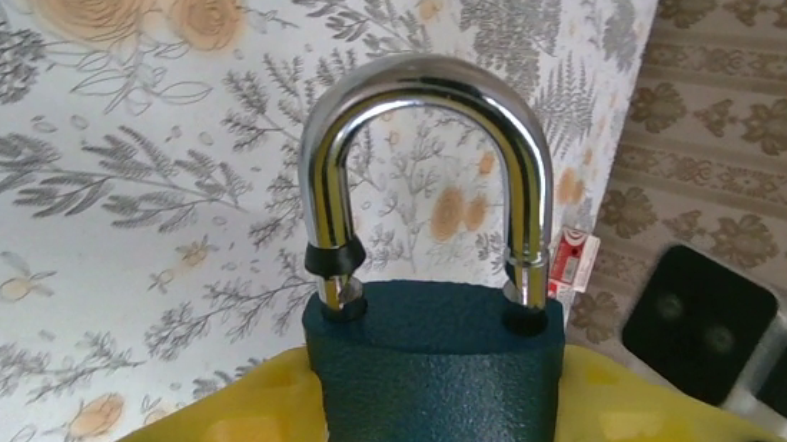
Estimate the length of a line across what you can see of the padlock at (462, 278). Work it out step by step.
Actual size ≈ 3.1 cm
Edge pixels: (318, 283), (547, 276)
Size in pixels = √((547 − 318)² + (283 − 276)²) = 229 px
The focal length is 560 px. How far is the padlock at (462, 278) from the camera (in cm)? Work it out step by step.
Depth = focal length × actual size ÷ size in pixels = 560 × 3.1 ÷ 229 = 7.6 cm
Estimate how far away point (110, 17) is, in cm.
18.5
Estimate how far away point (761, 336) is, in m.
0.164
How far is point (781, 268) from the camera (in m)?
0.621
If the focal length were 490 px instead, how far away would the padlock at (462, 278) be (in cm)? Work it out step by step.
Depth = focal length × actual size ÷ size in pixels = 490 × 3.1 ÷ 229 = 6.6 cm
